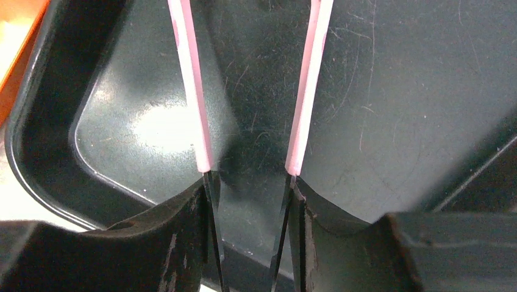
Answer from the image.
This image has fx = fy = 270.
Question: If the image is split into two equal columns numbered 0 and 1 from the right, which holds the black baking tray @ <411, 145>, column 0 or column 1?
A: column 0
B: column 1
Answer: A

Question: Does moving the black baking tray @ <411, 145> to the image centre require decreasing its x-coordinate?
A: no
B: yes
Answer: B

